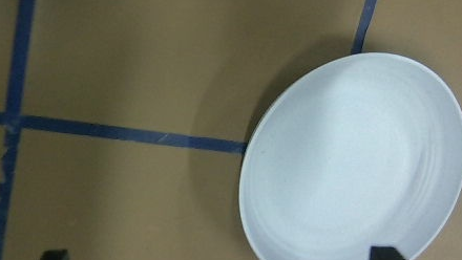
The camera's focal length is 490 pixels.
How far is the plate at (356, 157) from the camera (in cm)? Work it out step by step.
Real size ≈ 20.2 cm
Edges: (245, 231), (460, 110)
Size in pixels = √((460 - 245)² + (231 - 110)²) = 247 px
Depth = focal length · real size / size in pixels = 490 · 20.2 / 247 = 40.1 cm
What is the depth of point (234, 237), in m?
0.401
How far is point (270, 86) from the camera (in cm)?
37.5
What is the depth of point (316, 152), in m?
0.397
